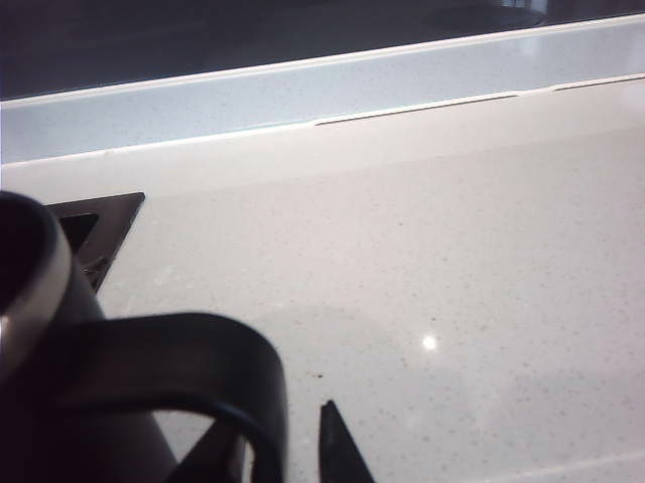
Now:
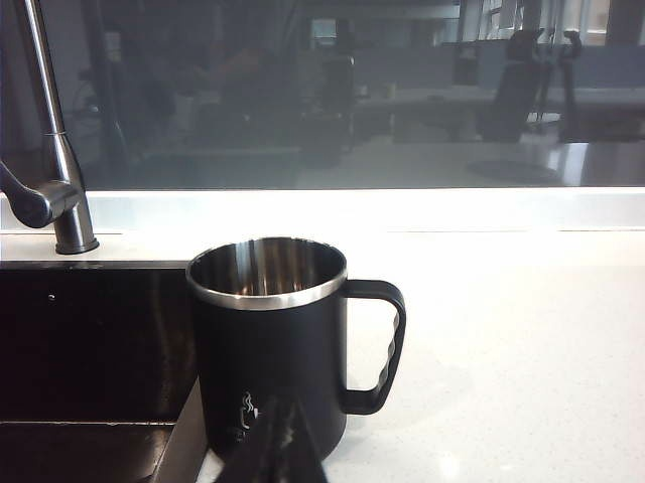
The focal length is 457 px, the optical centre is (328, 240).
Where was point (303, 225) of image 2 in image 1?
[202, 131]
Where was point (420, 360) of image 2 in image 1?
[379, 365]
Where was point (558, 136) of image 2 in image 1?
out of view
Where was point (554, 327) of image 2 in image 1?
[594, 256]
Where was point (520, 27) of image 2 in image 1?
out of view
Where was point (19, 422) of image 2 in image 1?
out of view
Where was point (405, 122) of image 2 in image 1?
out of view
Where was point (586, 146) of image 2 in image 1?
out of view
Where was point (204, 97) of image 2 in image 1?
out of view
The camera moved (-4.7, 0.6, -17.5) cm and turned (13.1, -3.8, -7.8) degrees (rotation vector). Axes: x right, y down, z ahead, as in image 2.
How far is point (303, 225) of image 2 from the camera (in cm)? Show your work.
Same point in image 1: (202, 131)
Lens distortion: small
With the camera's turn undone = (202, 131) rotated by (-13.1, 3.8, 7.8) degrees = (246, 225)
Shift in x = 246 − 303 = -57 px
Pixels from centre = 246 − 328 = -82 px
Depth = (focal length × move right − pixels from centre × move ahead) / shift = (457 × (-4.7) − (-82) × (-17.5)) / (-57) = (-2147.9 − 1435) / (-57) = -3582.9 / (-57) = 62.9 cm
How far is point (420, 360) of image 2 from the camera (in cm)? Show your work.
Same point in image 1: (379, 365)
Lens distortion: small
With the camera's turn undone = (379, 365) rotated by (-13.1, 3.8, 7.8) degrees = (390, 497)
Shift in y = 497 − 360 = 137 px
Pixels from centre = 497 − 240 = 257 px
Depth = (focal length × move down − pixels from centre × move ahead) / shift = (457 × 0.6 − 257 × (-17.5)) / 137 = (274.2 − (-4497.5)) / 137 = 4771.7 / 137 = 34.8 cm
